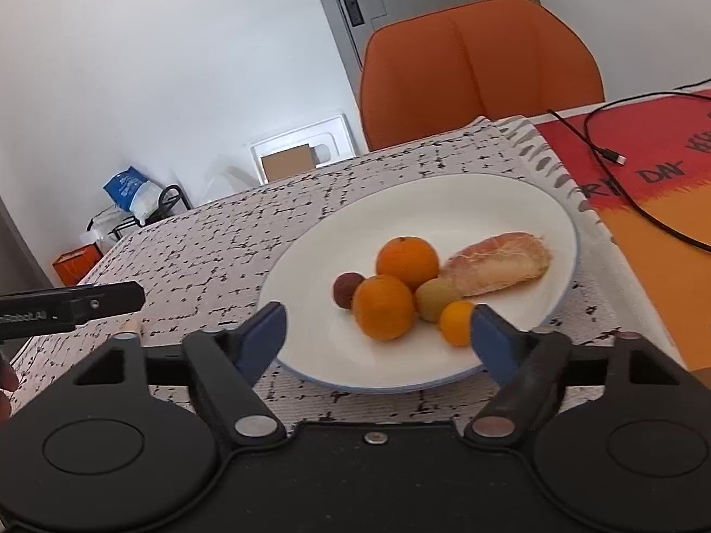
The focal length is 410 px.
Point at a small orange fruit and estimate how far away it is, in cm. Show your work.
Pixel: (384, 306)
Edge pixels: (373, 277), (394, 338)
Size in pixels = sqrt((394 - 373)^2 + (338 - 277)^2) = 65 px
Real size: about 3.8 cm
Depth = focal length * real size / size in pixels = 410 * 3.8 / 65 = 24.0 cm
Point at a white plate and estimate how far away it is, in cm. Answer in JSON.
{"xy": [450, 210], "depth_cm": 31.4}
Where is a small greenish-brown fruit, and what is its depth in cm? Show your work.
Pixel: (435, 294)
Edge pixels: (418, 313), (451, 282)
Size in pixels = sqrt((451 - 418)^2 + (313 - 282)^2) = 45 px
Real size: about 2.6 cm
Depth = focal length * real size / size in pixels = 410 * 2.6 / 45 = 23.7 cm
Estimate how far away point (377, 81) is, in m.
0.724
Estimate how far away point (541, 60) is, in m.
0.716
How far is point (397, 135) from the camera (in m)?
0.728
